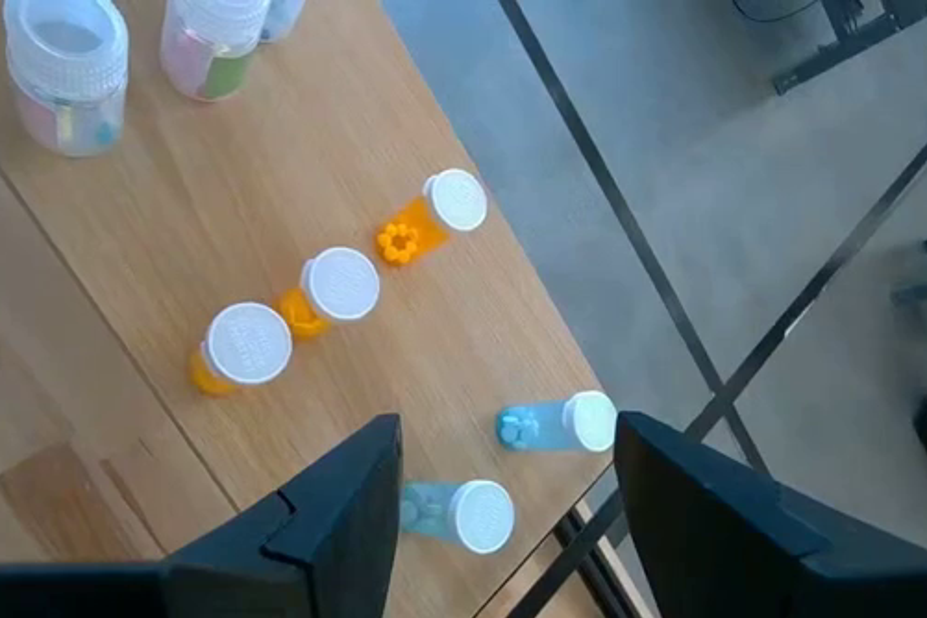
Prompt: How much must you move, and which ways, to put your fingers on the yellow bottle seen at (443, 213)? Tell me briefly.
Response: Travel 1.8 cm to the left, 1.6 cm up and 14.2 cm forward.

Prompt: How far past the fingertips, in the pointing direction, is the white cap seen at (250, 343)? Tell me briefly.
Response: The white cap seen at (250, 343) is 7.9 cm ahead.

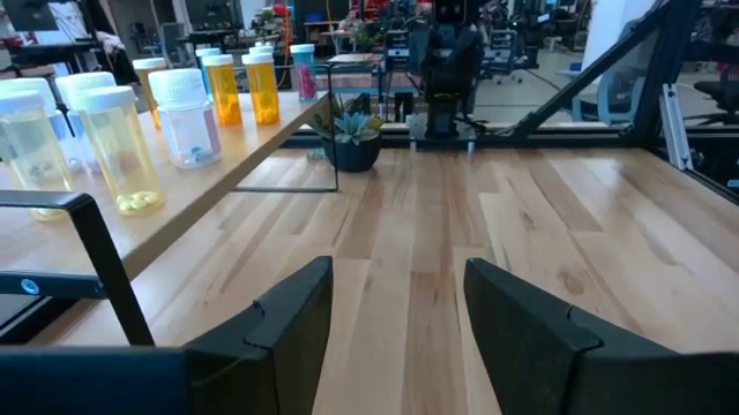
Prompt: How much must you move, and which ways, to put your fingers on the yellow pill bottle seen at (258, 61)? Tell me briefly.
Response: Travel 11.1 cm to the left, 6.7 cm up and 25.3 cm forward.

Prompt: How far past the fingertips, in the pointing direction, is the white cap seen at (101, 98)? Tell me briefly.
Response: The white cap seen at (101, 98) is 7.6 cm ahead.

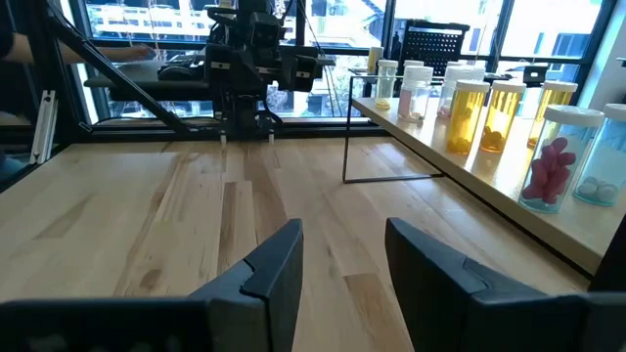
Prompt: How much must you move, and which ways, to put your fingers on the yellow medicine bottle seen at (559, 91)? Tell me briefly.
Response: Travel 21.1 cm to the right, 2.7 cm up and 20.3 cm forward.

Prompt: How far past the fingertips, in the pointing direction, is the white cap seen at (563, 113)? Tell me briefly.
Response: The white cap seen at (563, 113) is 7.7 cm ahead.

